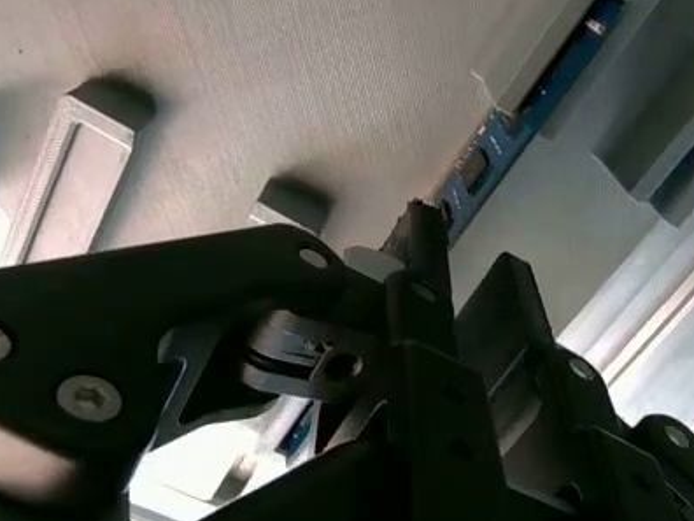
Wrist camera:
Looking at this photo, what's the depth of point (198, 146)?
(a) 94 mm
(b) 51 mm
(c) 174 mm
c
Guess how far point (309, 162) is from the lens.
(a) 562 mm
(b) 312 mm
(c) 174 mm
c
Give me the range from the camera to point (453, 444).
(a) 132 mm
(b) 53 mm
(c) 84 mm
c
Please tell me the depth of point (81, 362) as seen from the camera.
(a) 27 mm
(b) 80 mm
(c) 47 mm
b
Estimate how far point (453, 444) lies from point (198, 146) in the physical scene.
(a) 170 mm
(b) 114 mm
b
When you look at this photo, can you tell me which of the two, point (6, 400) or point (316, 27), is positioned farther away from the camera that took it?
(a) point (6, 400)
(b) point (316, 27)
b
